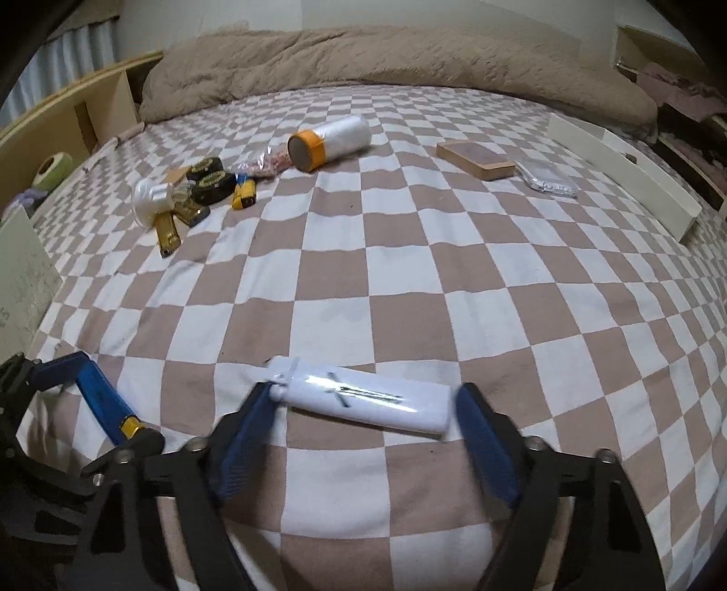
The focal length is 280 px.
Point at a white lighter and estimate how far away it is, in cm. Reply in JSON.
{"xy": [363, 400], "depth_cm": 10.5}
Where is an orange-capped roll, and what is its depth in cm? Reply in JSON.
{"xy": [327, 141], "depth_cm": 22.8}
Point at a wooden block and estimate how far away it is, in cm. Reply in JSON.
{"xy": [477, 159], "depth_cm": 24.2}
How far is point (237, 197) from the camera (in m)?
0.212
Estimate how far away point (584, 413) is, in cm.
9.7
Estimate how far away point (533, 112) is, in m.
0.471
